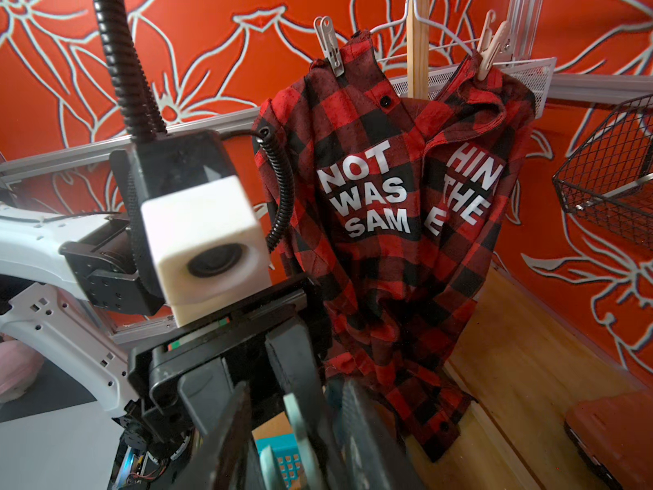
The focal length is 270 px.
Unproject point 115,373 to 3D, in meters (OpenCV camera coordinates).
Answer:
(-0.291, 0.165, 0.352)

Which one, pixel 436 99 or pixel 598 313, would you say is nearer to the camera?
pixel 436 99

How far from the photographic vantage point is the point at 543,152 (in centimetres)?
58.9

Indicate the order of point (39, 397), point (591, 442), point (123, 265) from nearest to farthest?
point (123, 265), point (591, 442), point (39, 397)

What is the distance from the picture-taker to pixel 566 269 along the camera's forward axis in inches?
23.65

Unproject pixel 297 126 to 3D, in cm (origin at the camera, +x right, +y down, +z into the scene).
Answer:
(-3.7, -13.5, 33.1)

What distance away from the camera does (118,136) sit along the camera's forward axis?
49.1 centimetres

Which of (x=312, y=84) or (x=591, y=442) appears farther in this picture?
(x=591, y=442)

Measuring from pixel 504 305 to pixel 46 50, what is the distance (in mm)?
987

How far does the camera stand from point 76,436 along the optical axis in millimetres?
477

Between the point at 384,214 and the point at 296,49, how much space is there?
0.334 metres

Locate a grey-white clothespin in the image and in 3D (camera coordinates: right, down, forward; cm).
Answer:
(328, 47), at (0.1, -20.2, 29.8)

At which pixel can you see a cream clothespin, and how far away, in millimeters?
(487, 47), 360 millimeters

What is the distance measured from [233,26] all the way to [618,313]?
2.654 ft

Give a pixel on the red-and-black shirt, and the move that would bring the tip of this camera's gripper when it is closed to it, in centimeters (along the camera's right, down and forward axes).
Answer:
[382,276], offset (9.6, -0.2, 36.0)

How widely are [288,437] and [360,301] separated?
0.639 feet

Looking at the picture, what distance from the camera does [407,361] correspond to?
1.591 feet

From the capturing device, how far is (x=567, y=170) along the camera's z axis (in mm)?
551

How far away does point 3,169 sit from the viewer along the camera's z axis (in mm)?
452

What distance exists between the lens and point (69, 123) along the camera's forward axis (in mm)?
462
